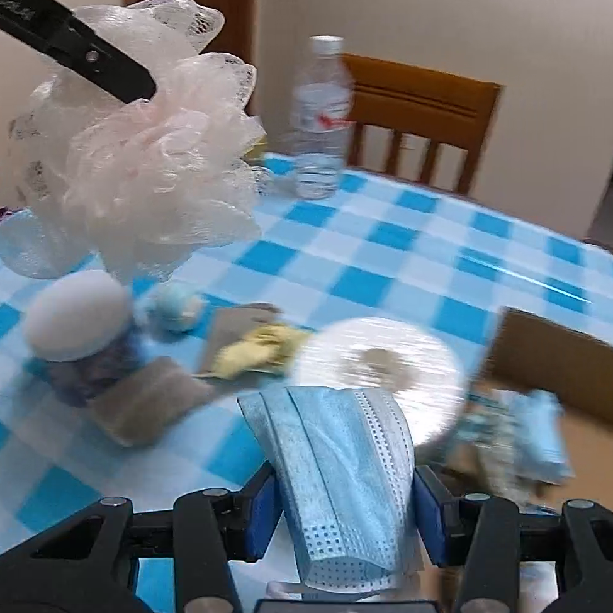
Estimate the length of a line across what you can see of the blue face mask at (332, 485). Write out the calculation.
Physical size ≈ 4.0 cm
Edge pixels: (283, 503), (414, 457)
Size in pixels = √((414 - 283)² + (503 - 457)²) = 139 px
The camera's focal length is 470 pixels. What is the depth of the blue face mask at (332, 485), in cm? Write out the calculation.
Depth = focal length × physical size / size in pixels = 470 × 4.0 / 139 = 13.5 cm
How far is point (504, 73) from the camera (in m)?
1.64
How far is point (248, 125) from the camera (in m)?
0.17
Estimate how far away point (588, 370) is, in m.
0.36
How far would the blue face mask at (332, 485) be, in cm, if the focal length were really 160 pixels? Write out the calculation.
Depth = focal length × physical size / size in pixels = 160 × 4.0 / 139 = 4.6 cm
